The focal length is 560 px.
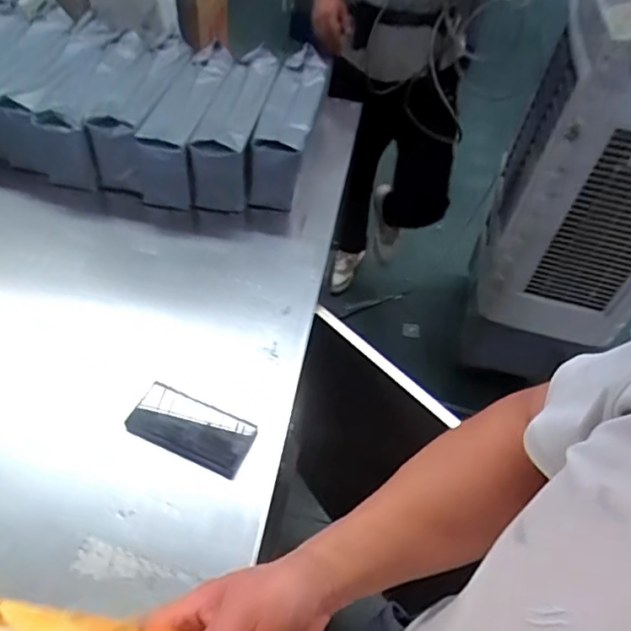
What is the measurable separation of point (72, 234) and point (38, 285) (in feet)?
0.341

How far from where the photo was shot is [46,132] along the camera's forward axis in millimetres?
978

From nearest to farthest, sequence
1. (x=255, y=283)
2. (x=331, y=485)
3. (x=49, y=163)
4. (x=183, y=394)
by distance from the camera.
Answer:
(x=183, y=394)
(x=255, y=283)
(x=49, y=163)
(x=331, y=485)

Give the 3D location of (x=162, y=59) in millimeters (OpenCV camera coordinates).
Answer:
(-312, -521, 1145)

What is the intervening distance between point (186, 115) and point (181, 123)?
0.096ft

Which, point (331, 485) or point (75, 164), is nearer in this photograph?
point (75, 164)

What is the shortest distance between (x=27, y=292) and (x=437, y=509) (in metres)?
0.787

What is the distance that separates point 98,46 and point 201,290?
2.059ft

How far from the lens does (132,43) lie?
1.198 m

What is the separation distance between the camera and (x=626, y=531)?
0.753 ft

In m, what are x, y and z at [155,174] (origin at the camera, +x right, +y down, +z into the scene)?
(-0.287, -0.254, 1.010)

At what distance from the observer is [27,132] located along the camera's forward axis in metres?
1.027

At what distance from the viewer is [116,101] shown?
1.048 metres

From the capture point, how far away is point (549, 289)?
158.4cm

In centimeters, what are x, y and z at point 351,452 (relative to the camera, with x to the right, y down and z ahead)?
(8.3, 31.7, 129.9)

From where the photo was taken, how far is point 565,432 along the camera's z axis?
1.143 ft

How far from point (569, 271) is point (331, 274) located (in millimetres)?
970

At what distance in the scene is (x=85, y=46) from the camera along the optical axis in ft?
3.889

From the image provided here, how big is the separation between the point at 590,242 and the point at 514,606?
138.5cm

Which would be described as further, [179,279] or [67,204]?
[67,204]

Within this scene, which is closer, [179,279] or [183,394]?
[183,394]

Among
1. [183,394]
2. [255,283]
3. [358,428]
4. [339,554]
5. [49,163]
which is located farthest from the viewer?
[358,428]

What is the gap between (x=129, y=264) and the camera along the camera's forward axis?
3.203 feet
